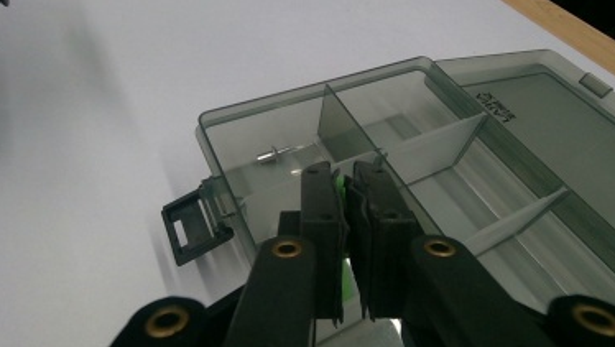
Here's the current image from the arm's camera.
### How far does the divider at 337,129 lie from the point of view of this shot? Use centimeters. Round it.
18 centimeters.

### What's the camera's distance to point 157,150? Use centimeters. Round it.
It's 19 centimeters away.

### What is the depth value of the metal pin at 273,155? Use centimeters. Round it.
Roughly 19 centimeters from the viewpoint.

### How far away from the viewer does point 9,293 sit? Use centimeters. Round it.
Close to 14 centimeters.

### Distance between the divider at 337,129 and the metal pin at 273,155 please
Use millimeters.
Straight line: 38 millimeters.

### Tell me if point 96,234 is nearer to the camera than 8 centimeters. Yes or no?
No.

